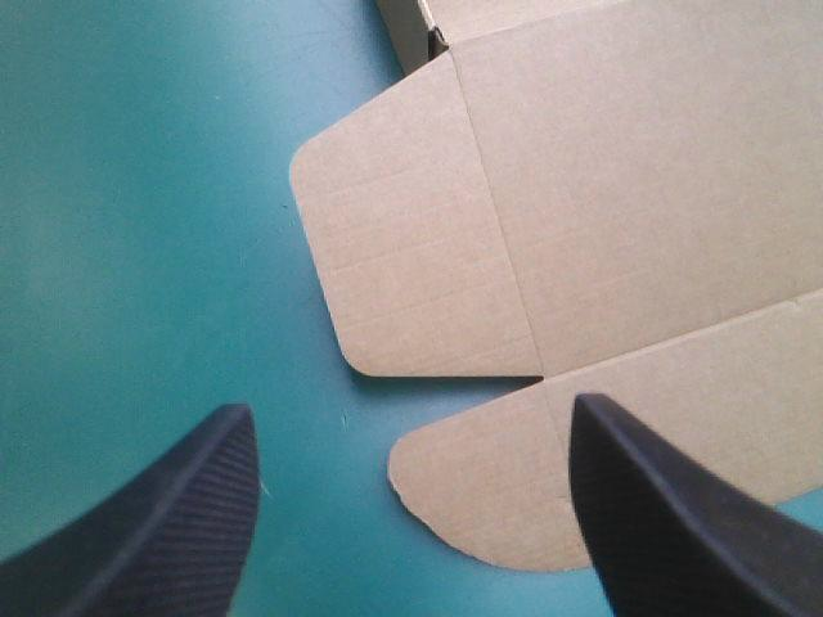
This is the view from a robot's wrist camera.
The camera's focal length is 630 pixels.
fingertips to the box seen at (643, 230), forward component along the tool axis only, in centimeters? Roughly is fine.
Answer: ~24 cm
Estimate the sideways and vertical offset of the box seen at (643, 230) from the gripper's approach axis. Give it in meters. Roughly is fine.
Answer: 0.13 m right, 0.03 m down
